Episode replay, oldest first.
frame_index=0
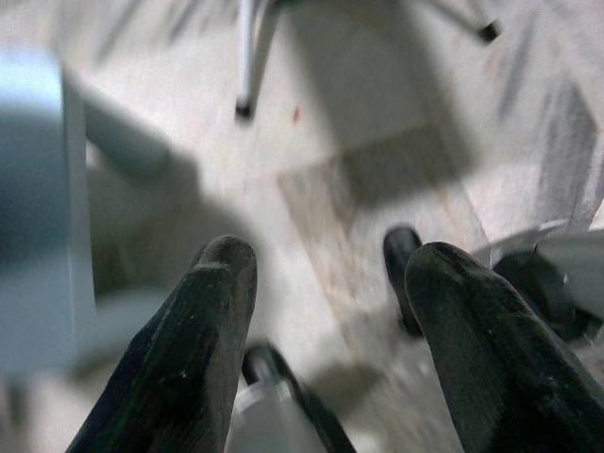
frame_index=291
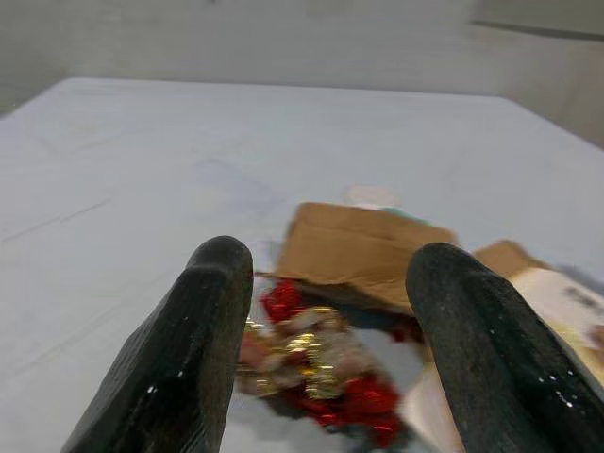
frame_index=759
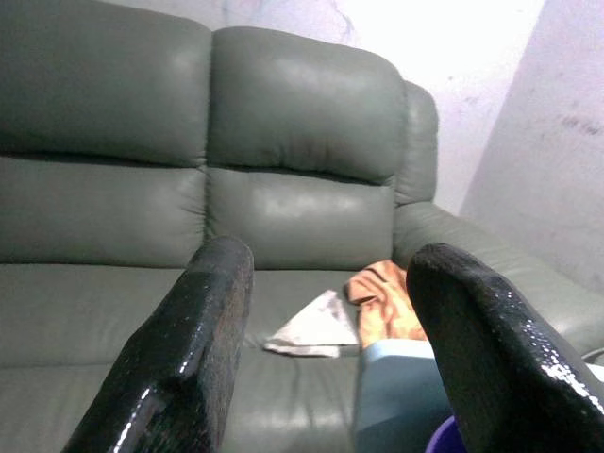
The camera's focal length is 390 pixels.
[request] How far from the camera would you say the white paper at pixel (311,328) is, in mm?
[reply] 777 millimetres
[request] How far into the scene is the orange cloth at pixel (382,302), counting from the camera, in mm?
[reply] 862 millimetres
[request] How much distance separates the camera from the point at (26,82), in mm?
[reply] 811 millimetres
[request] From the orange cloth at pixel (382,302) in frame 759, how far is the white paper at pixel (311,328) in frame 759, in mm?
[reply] 184 millimetres
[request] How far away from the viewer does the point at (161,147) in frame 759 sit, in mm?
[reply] 892 millimetres
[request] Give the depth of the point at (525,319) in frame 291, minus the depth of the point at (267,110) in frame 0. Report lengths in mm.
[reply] -605 millimetres
